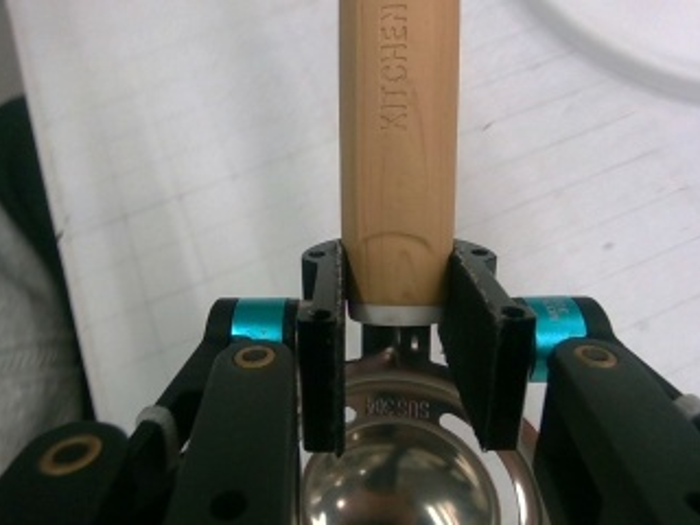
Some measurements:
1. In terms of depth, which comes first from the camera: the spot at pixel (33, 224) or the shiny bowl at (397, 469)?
The shiny bowl at (397, 469).
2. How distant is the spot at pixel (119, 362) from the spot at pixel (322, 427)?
12.6 centimeters
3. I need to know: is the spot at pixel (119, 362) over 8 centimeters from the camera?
Yes.
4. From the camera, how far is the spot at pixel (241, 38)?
Somewhere near 22.3 centimeters.
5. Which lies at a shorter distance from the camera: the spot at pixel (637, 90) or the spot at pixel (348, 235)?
The closer one is the spot at pixel (348, 235).
